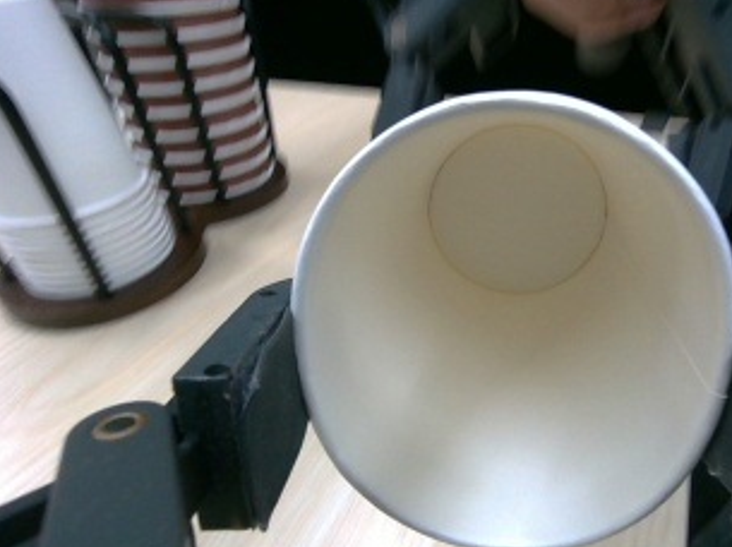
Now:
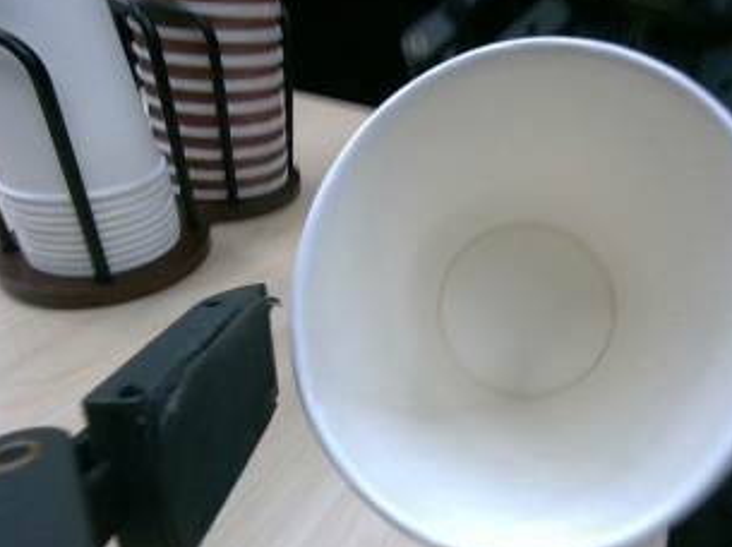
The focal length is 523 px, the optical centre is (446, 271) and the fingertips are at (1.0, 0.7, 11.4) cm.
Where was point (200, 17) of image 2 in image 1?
[158, 20]
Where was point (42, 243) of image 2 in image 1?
[39, 267]
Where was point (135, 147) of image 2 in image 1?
[114, 160]
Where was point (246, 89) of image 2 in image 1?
[217, 86]
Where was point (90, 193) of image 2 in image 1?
[77, 212]
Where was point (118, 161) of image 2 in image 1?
[100, 177]
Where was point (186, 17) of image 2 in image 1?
[144, 22]
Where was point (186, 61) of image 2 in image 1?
[152, 66]
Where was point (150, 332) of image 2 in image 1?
[158, 341]
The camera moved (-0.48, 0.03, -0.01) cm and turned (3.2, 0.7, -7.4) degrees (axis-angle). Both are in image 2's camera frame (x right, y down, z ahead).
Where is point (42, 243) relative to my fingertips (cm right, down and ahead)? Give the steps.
In image 1: (39, 267)
Lens distortion: small, but the shift is too small to rely on once the turn is undone
Estimated depth ≈ 25.4 cm
Right of the camera ≈ -19.9 cm
Down from the camera ≈ -1.4 cm
From the fingertips = (right, down, depth) - fingertips = (-19.9, -1.4, 25.4) - (1.0, 0.7, 11.4) = (-20.9, -2.1, 14.0) cm
Between the fingers? no
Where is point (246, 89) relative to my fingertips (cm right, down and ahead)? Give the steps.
In image 1: (217, 86)
Lens distortion: small
Corrected for the turn = (217, 86) rotated by (-3.2, -0.7, 7.4) degrees = (237, 90)
Shift in x = 237 - 246 = -9 px, too small to triangulate
Estimated depth ≈ 31.2 cm
Right of the camera ≈ -12.1 cm
Down from the camera ≈ -10.9 cm
From the fingertips = (right, down, depth) - fingertips = (-12.1, -10.9, 31.2) - (1.0, 0.7, 11.4) = (-13.1, -11.6, 19.8) cm
Between the fingers? no
